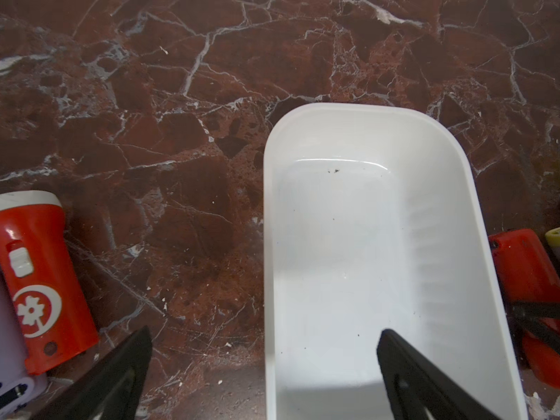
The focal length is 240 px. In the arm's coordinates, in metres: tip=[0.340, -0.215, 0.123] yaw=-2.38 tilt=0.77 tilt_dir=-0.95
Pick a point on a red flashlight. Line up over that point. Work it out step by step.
Red flashlight: pixel (34, 277)
Going straight down, the gripper lands at: (245, 310)
Offset right in the picture ≈ -0.148 m
Offset up in the picture ≈ 0.025 m
Picture right, in the arm's axes = (cos(yaw), sin(yaw)) = (cos(-2.38), sin(-2.38)) = (-0.724, -0.690)
Picture up, in the arm's axes = (-sin(yaw), cos(yaw)) = (0.690, -0.724)
Move = offset right × picture right + offset up × picture up = -0.148 × (-0.724, -0.690) + 0.025 × (0.690, -0.724) = (0.124, 0.084) m
New position = tip + move = (0.340, -0.215) + (0.124, 0.084) = (0.464, -0.131) m
Distance to move = √(0.124² + 0.084²) = 0.150 m
Lined up to begin with (within 0.02 m)? 0.150 ≥ 0.02, so no
